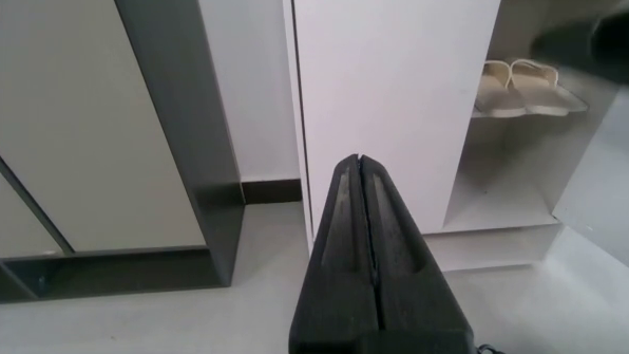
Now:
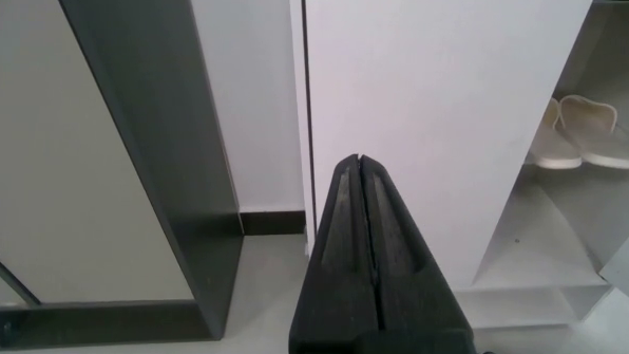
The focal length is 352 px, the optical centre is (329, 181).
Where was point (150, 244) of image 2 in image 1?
[169, 191]
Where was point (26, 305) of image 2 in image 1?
[63, 253]
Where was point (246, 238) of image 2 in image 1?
[247, 207]
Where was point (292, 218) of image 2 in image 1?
[289, 186]
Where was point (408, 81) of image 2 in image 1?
[375, 40]
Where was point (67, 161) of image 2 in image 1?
[104, 115]
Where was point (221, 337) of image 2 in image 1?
[229, 285]
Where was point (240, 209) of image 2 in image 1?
[241, 179]
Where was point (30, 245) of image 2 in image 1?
[68, 195]
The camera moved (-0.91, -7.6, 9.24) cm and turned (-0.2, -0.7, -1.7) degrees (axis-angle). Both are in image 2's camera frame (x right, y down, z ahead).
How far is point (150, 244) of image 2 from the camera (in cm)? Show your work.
In image 1: (169, 191)
Lens distortion: small
Corrected for the turn = (169, 191) rotated by (0.2, 0.7, 1.7) degrees = (174, 185)
Disparity in y = 185 - 244 = -59 px
Pixels from centre = 185 - 181 = 4 px
Depth = (focal length × move down - pixels from centre × move ahead) / disparity = (352 × (-7.6) - 4 × 9.24) / (-59) = (-2675.2 - 36.96) / (-59) = -2712.16 / (-59) = 46.0 cm
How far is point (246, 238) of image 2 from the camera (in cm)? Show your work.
In image 1: (247, 207)
Lens distortion: small
Corrected for the turn = (247, 207) rotated by (0.2, 0.7, 1.7) degrees = (251, 203)
Disparity in y = 203 - 238 = -35 px
Pixels from centre = 203 - 181 = 22 px
Depth = (focal length × move down - pixels from centre × move ahead) / disparity = (352 × (-7.6) - 22 × 9.24) / (-35) = (-2675.2 - 203.28) / (-35) = -2878.48 / (-35) = 82.2 cm
